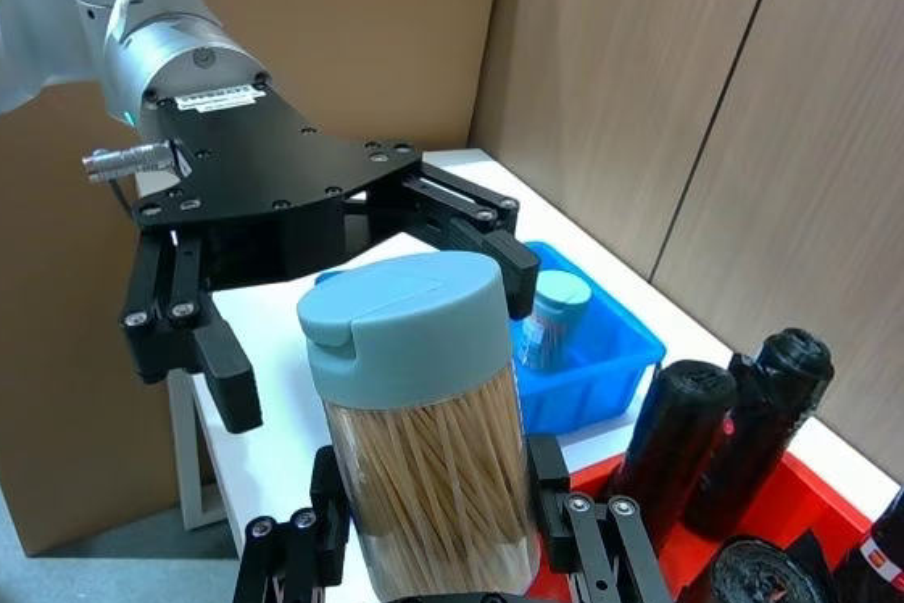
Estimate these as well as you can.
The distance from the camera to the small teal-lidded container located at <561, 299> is fifty-one centimetres.
